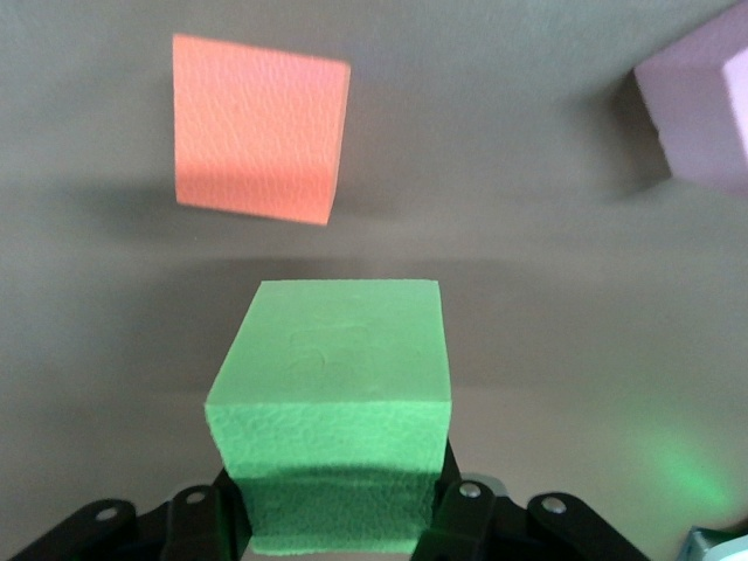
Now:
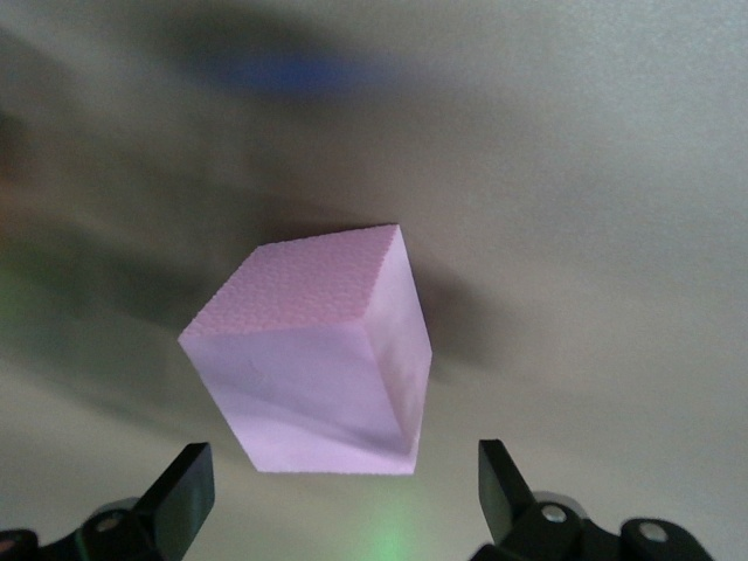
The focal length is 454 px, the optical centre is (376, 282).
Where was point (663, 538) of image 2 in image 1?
on the gripper
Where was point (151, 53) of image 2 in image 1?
out of view
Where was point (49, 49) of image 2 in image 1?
out of view
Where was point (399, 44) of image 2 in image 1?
out of view
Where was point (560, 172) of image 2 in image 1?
out of view
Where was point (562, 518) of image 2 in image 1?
on the gripper
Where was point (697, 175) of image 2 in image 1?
out of view
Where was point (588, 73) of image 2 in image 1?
out of view
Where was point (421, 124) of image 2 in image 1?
out of view
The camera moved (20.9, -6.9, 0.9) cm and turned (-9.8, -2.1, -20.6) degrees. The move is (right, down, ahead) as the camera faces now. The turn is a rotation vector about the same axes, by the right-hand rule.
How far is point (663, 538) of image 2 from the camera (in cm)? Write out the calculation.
In image 1: it moves with the camera, so can't triangulate
Depth by eye ≈ 9.2 cm
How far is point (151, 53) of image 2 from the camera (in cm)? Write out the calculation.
In image 1: out of view, so can't triangulate
Depth by eye ≈ 14.9 cm
